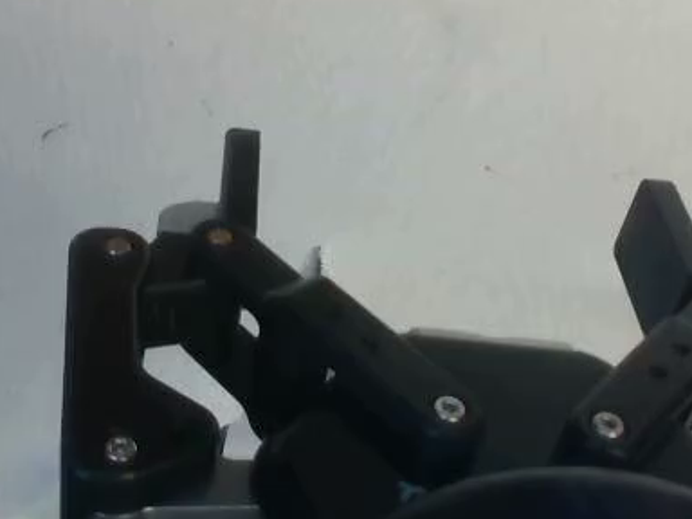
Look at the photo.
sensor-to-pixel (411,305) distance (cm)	63.9
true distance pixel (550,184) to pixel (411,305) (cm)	10.6
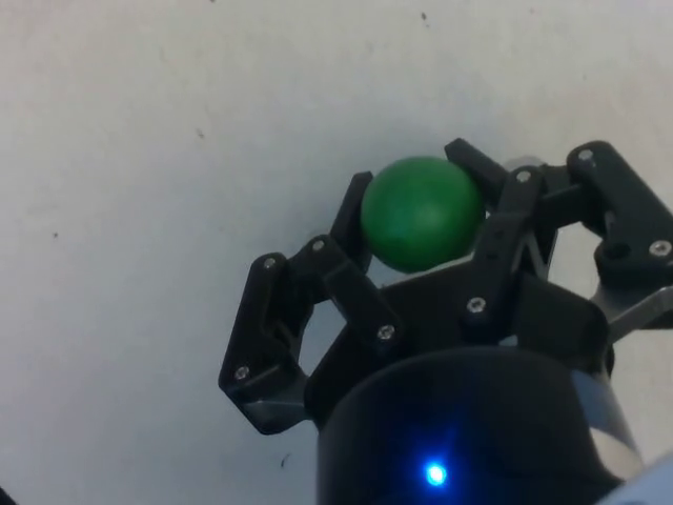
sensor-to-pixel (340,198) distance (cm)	35.2
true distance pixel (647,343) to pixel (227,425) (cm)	27.9
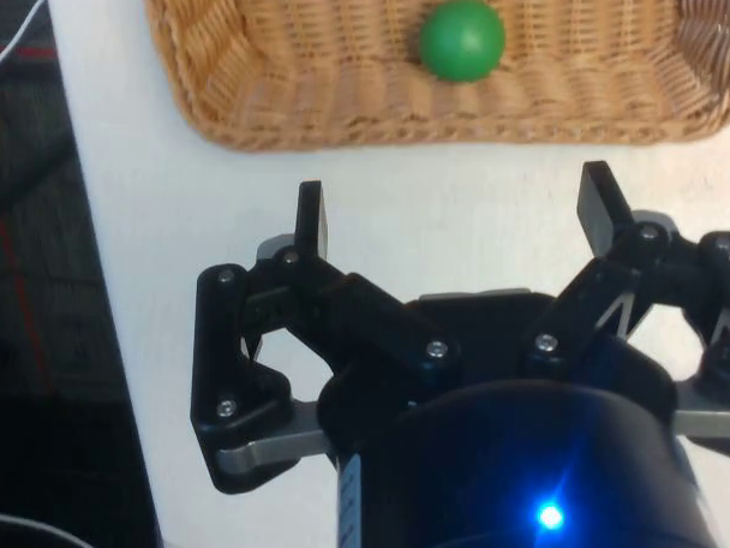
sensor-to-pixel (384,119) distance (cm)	38.5
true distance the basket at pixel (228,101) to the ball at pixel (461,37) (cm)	13.0
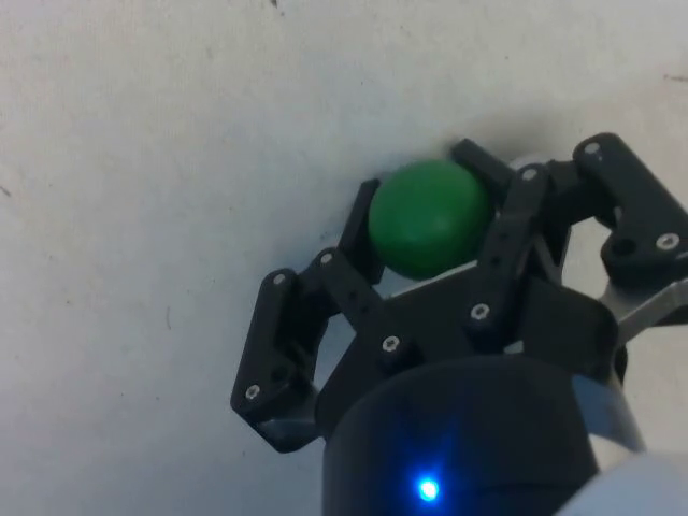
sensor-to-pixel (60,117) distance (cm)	23.9
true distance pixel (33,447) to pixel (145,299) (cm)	12.4
